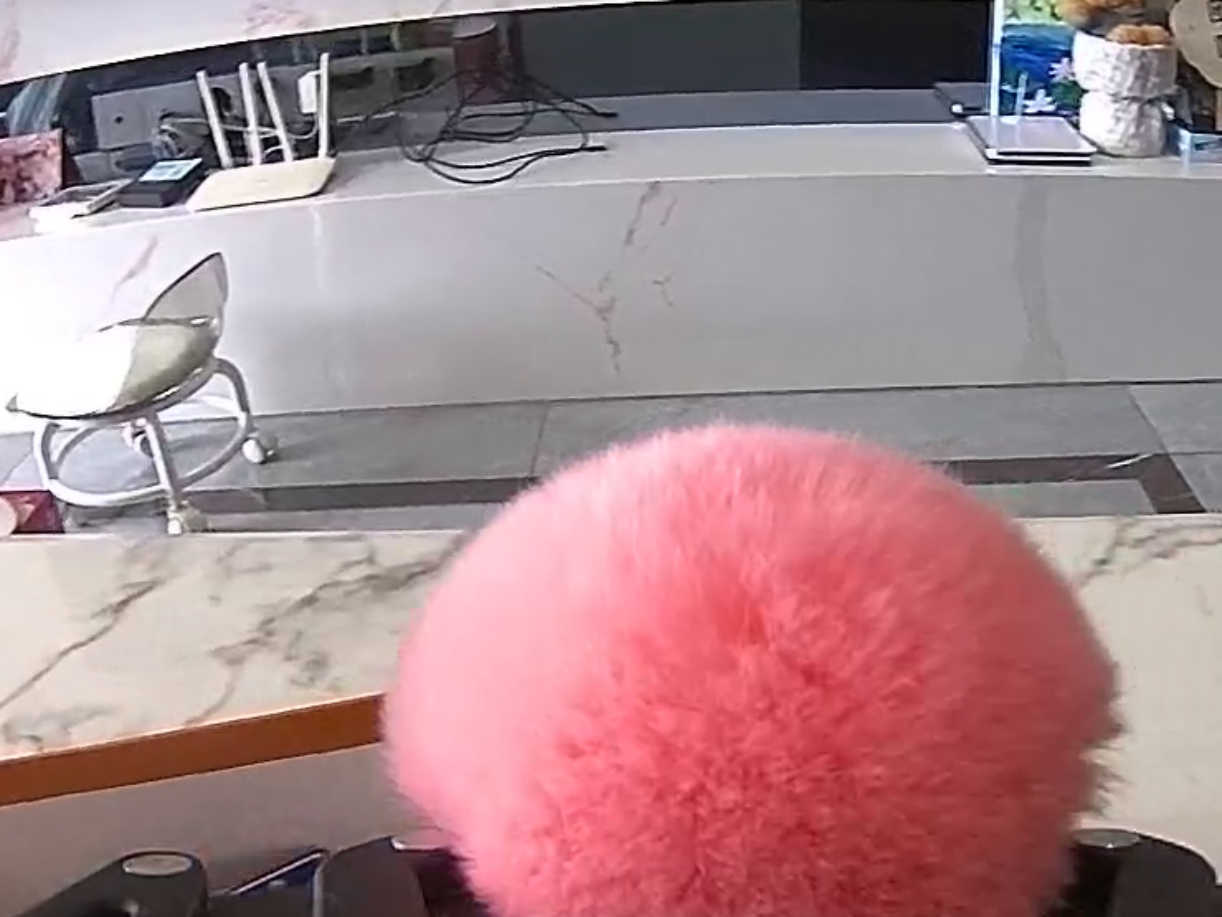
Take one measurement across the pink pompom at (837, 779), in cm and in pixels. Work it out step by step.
Real size ≈ 6.6 cm
Edge pixels: (394, 769), (1096, 786)
Size in pixels = √((1096 − 394)² + (786 − 769)²) = 702 px
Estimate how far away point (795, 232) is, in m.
1.531
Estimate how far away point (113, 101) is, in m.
1.615
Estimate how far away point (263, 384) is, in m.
1.597
